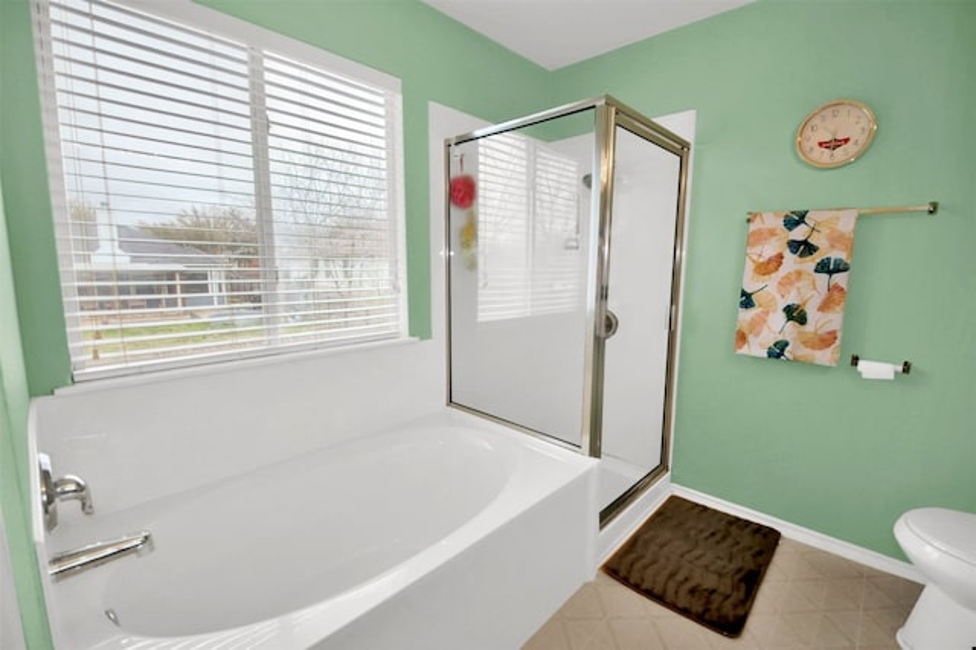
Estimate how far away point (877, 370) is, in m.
1.729
